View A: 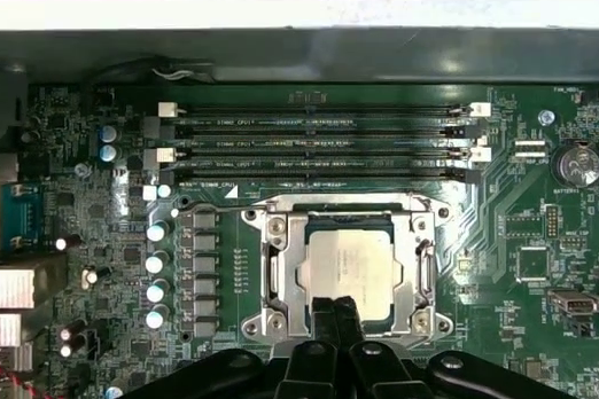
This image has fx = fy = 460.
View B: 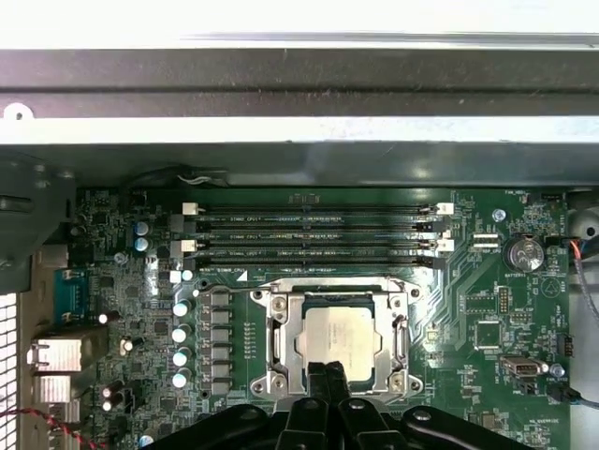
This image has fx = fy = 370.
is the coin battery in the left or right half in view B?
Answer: right
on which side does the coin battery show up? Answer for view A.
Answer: right
